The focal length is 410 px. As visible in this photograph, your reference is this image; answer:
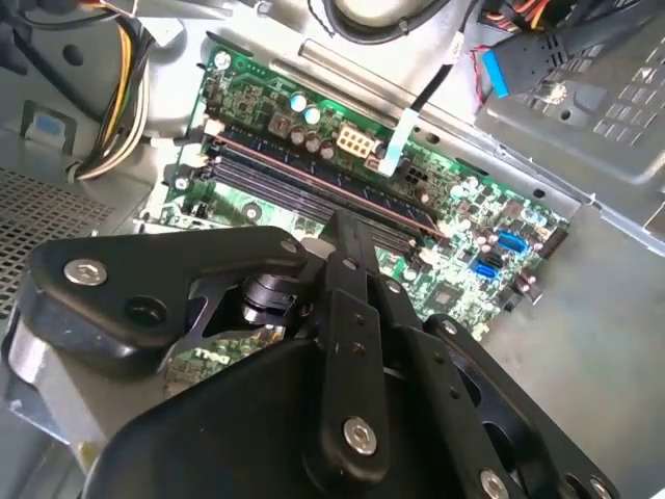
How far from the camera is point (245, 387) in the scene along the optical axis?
7.1 cm

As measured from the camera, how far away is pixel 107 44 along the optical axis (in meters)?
0.209

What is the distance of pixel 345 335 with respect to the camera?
0.277 feet

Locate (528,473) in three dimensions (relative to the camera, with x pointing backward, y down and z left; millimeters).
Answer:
(-82, 45, -40)

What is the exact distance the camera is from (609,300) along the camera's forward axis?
231mm

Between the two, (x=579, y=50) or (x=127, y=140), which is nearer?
(x=579, y=50)

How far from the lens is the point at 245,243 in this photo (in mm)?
103

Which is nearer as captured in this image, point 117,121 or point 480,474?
point 480,474

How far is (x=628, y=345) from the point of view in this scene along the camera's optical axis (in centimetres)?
21.2

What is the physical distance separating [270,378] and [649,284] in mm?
226

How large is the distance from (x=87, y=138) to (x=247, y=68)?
4.00 inches

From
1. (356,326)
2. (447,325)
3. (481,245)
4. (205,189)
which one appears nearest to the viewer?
(356,326)

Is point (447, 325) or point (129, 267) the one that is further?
point (447, 325)

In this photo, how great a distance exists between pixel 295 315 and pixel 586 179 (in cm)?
11.8

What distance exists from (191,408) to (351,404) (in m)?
0.025

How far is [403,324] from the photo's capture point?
0.339 feet

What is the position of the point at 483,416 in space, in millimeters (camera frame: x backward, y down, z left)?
(-97, 40, -36)

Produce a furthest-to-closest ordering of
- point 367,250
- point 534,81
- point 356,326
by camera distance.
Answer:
point 534,81, point 367,250, point 356,326

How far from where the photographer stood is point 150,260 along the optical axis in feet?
0.263

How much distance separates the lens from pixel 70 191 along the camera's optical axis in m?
0.206

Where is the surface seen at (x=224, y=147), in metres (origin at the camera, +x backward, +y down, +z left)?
(-0.223, -0.055, 0.058)

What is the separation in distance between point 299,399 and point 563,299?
0.788 ft
